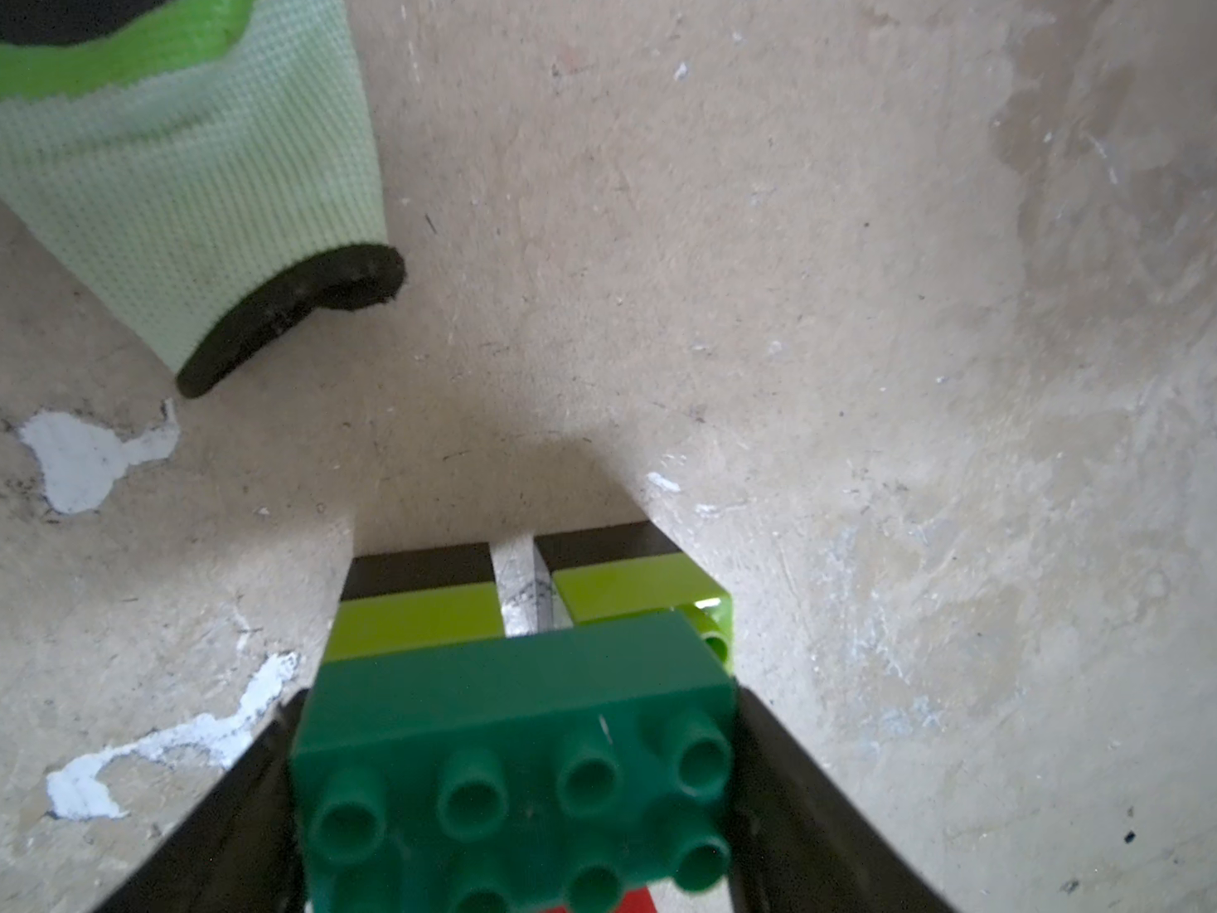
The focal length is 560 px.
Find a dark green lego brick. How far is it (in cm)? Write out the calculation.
Pixel: (511, 776)
Edges: (297, 813), (729, 747)
Size in the image = sqrt((729 - 297)^2 + (813 - 747)^2) = 437 px
Actual size: about 5.9 cm
Distance = focal length * actual size / size in the image = 560 * 5.9 / 437 = 7.6 cm
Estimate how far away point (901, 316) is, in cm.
14.9
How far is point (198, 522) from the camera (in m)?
0.124
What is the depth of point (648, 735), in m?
0.080
